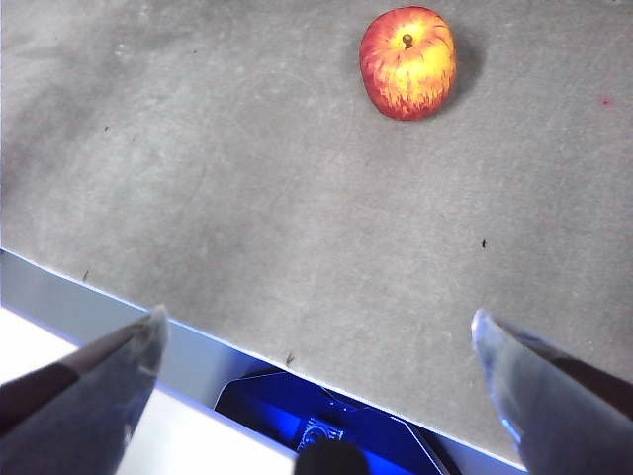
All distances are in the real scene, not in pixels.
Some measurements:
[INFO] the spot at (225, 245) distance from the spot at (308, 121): 0.13 metres
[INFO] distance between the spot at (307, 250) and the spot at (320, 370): 0.09 metres
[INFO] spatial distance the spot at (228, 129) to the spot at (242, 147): 0.03 metres
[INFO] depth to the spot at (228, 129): 0.42 metres
